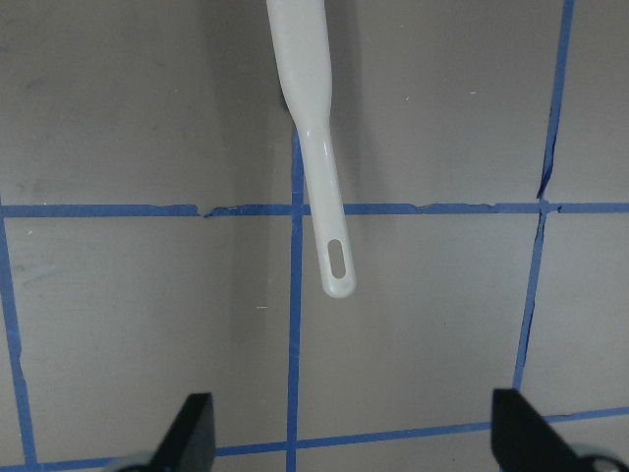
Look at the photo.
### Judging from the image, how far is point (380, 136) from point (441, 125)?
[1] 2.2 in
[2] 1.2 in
[1]

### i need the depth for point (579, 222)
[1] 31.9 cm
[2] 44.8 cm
[2]

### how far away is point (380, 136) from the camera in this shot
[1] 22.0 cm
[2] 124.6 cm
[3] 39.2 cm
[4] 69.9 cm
[3]

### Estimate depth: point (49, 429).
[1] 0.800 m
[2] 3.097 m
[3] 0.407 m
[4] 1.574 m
[3]

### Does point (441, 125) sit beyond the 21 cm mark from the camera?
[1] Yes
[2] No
[1]

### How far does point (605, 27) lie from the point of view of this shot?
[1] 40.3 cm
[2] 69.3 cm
[1]

